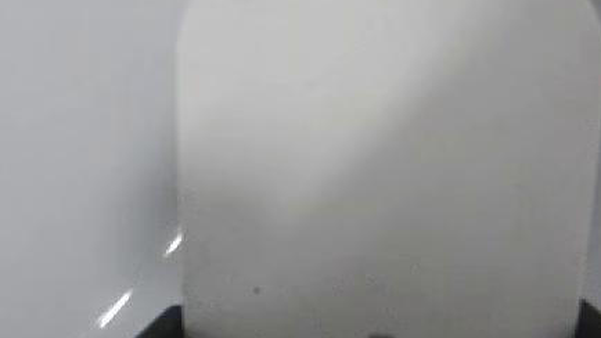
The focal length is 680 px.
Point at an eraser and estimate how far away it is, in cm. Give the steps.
Position in the image: (385, 175)
Edge pixels: (184, 253), (583, 259)
Span in pixels = sqrt((583 - 184)^2 + (259 - 253)^2) = 399 px
True span: about 6.3 cm
Depth = focal length * true span / span in pixels = 680 * 6.3 / 399 = 10.7 cm
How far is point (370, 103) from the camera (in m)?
0.105
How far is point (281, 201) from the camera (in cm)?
10.7
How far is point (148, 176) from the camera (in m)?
0.143
